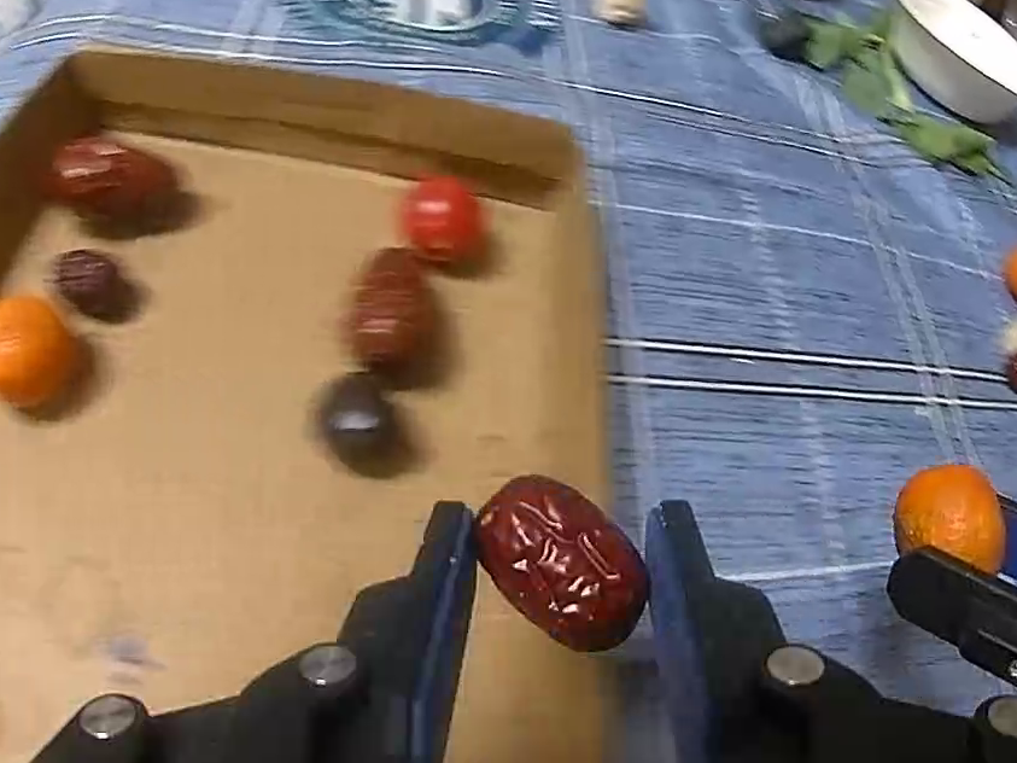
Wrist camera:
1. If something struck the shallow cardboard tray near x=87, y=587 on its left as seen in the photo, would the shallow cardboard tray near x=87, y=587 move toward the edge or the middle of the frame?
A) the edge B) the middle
B
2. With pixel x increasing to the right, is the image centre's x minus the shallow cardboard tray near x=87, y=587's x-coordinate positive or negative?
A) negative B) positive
B
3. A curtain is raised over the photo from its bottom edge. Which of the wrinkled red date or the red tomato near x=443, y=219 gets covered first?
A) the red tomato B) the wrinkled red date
B
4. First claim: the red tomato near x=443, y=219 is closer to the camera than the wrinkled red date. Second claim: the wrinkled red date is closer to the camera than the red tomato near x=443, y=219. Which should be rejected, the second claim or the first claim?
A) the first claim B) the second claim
A
